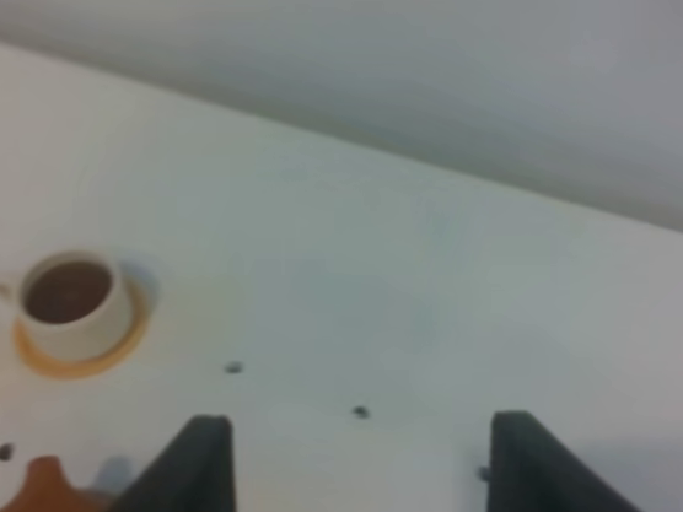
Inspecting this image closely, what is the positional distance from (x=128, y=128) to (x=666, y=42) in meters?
0.35

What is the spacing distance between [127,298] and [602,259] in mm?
284

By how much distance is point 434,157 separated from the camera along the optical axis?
576mm

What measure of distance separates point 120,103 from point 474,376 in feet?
1.03

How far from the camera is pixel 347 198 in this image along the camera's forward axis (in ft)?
1.60

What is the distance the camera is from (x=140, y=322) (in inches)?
16.91

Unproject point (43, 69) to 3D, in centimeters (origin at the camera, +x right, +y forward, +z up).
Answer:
(-22.0, 55.8, 13.8)

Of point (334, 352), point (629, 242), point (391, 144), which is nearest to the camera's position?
point (334, 352)

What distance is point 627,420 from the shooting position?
1.324ft

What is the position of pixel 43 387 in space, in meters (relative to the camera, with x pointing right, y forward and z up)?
(-0.160, 0.404, -0.071)

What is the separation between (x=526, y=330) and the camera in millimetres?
432

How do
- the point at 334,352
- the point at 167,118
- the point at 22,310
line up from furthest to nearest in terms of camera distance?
the point at 167,118 → the point at 334,352 → the point at 22,310

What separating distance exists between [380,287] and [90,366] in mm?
170

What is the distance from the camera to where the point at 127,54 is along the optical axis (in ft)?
1.99

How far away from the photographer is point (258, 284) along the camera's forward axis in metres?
0.45

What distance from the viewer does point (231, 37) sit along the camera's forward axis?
55.9 cm

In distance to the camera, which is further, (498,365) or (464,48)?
(464,48)

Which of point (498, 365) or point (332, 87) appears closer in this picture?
point (498, 365)

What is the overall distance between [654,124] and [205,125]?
30.0 cm

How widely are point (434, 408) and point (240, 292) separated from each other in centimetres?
13.1

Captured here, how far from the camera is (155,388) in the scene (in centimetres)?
40.5

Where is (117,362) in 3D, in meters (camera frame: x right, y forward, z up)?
(-0.123, 0.414, -0.059)

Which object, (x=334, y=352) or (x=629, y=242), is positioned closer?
(x=334, y=352)
